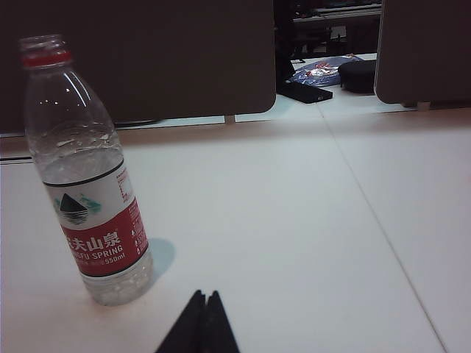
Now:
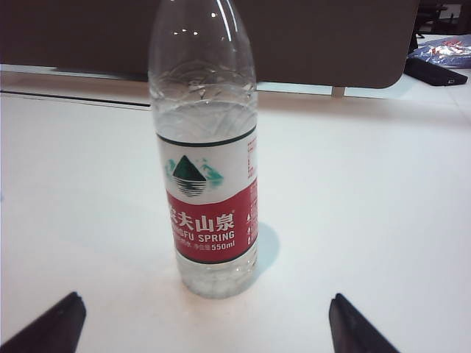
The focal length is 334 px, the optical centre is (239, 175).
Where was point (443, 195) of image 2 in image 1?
[303, 190]
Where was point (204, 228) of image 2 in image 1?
[95, 247]
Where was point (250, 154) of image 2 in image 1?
[121, 184]
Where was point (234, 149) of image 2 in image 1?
[105, 182]
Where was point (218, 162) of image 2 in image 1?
[93, 194]
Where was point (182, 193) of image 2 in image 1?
[71, 222]
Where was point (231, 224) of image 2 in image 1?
[117, 240]
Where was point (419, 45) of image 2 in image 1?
[297, 70]
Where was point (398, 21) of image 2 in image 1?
[262, 58]
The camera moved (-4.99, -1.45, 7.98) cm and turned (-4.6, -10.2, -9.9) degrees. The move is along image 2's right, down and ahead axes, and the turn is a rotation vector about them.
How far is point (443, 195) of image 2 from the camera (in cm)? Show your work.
Same point in image 1: (303, 190)
Lens distortion: small
With the camera's turn undone = (303, 190) rotated by (4.6, 10.2, 9.9) degrees = (366, 180)
Parallax in x = 366 − 443 = -77 px
Pixels from centre = 366 − 239 = 127 px
Depth = (focal length × move right − pixels from centre × move ahead) ÷ parallax = (334 × (-4.99) − 127 × 7.98) ÷ (-77) = (-1666.66 − 1013.46) ÷ (-77) = -2680.12 ÷ (-77) = 34.8 cm
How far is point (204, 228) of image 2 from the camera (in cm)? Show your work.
Same point in image 1: (95, 247)
Lens distortion: small
With the camera's turn undone = (95, 247) rotated by (4.6, 10.2, 9.9) degrees = (155, 197)
Parallax in x = 155 − 204 = -49 px
Pixels from centre = 155 − 239 = -84 px
Depth = (focal length × move right − pixels from centre × move ahead) ÷ parallax = (334 × (-4.99) − (-84) × 7.98) ÷ (-49) = (-1666.66 − (-670.32)) ÷ (-49) = -996.34 ÷ (-49) = 20.3 cm
